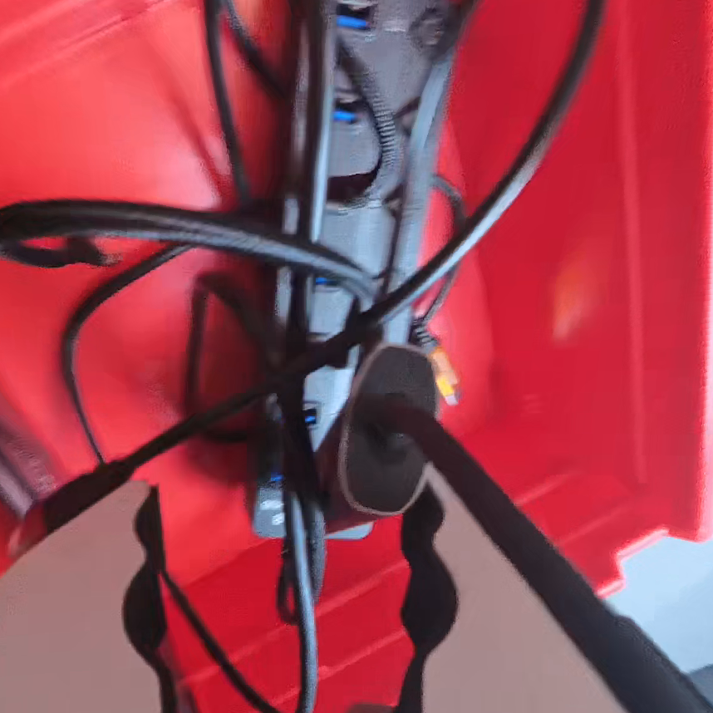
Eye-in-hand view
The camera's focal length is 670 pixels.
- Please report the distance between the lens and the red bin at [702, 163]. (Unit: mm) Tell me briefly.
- I'd say 186 mm.
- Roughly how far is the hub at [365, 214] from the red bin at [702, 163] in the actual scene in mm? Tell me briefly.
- 89 mm
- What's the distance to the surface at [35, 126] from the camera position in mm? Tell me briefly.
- Around 208 mm.
